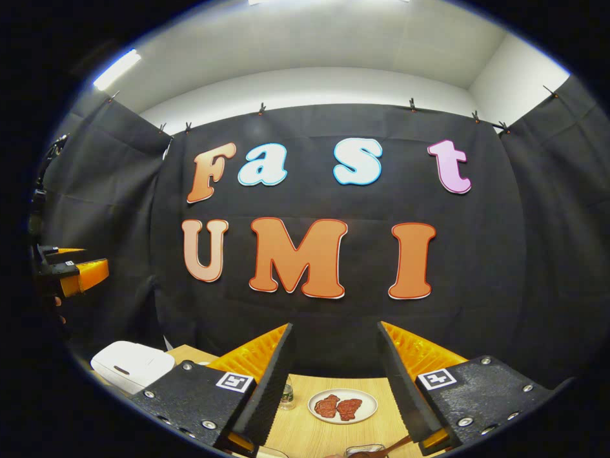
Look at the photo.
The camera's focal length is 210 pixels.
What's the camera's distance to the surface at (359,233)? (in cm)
About 70.5 centimetres
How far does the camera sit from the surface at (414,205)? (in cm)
About 68.5 centimetres
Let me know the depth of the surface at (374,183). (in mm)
About 722 millimetres
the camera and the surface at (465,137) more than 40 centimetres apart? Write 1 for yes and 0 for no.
1
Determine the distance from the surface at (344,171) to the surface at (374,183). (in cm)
About 12.2 centimetres
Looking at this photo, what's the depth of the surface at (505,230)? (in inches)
About 22.5 inches
